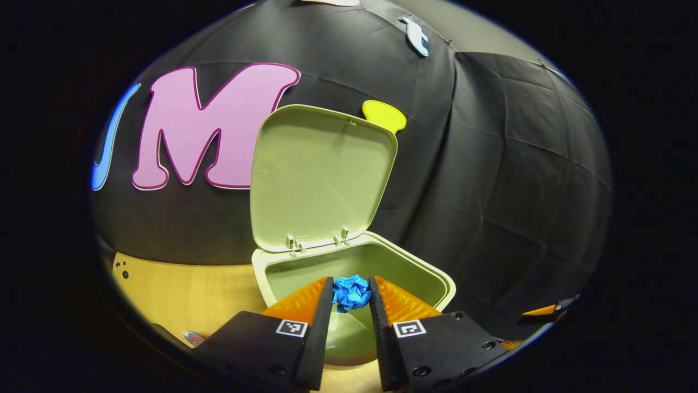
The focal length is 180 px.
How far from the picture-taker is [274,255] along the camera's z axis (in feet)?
0.67

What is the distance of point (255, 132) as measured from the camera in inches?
11.05

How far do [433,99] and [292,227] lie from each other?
2.115 feet

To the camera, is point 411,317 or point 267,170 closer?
point 411,317

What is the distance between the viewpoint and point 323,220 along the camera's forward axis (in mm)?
242

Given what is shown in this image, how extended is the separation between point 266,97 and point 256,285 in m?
0.54

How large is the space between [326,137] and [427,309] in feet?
0.65

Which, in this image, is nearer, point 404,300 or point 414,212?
point 404,300

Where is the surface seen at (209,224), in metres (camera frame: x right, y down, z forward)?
(-0.333, 0.063, 0.313)

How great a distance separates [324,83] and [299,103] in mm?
77

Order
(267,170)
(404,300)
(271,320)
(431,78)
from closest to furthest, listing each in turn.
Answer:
1. (271,320)
2. (404,300)
3. (267,170)
4. (431,78)

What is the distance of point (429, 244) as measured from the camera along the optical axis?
2.181ft

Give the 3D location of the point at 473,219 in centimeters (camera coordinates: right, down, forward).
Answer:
(45.0, 7.3, 51.8)

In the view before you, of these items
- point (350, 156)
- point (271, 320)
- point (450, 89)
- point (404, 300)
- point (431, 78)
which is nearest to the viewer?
point (271, 320)

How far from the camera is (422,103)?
1.505 ft

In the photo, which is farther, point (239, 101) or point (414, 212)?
point (414, 212)

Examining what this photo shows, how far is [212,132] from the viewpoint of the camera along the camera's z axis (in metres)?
0.23

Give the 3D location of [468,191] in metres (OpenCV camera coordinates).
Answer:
(0.433, -0.040, 0.535)

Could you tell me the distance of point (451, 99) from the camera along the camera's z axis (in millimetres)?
531

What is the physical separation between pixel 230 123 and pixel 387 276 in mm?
431

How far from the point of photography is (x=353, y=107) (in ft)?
1.17

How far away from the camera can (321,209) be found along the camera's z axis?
0.23 meters
